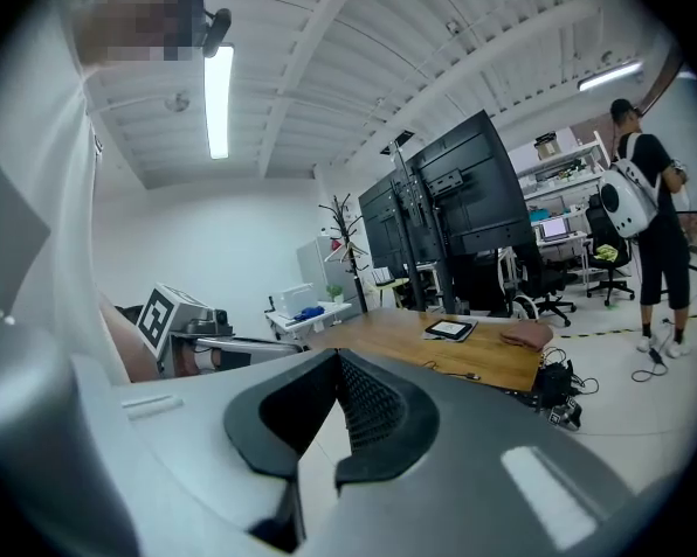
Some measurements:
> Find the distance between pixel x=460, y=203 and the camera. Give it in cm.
Roughly 80.0 centimeters from the viewpoint.
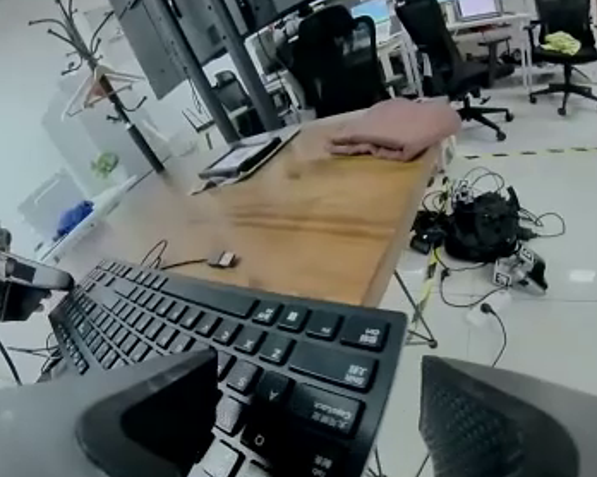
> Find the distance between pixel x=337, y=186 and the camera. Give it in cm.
Roughly 26.0 centimeters from the viewpoint.
